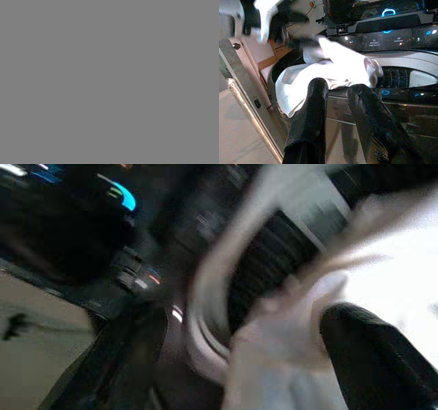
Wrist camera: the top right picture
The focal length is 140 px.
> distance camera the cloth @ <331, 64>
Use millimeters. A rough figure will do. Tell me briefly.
Roughly 293 mm from the viewpoint.
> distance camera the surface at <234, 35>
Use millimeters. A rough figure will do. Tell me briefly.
Roughly 219 mm from the viewpoint.
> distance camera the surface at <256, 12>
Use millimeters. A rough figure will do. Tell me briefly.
Roughly 212 mm from the viewpoint.
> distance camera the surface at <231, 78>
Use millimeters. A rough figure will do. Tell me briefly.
Roughly 366 mm from the viewpoint.
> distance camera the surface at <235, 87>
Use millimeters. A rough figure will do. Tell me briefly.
Roughly 376 mm from the viewpoint.
